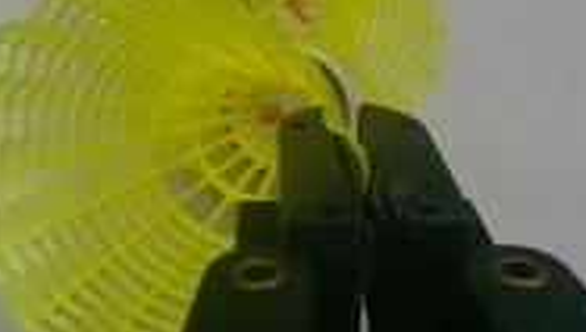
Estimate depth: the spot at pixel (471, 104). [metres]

0.192 metres

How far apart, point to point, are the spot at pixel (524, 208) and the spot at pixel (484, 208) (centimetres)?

1.2 centimetres

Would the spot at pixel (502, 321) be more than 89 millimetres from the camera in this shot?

no

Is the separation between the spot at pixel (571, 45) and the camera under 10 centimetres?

no

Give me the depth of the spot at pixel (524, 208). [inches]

6.9 inches

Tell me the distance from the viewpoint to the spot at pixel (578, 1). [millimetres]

237 millimetres

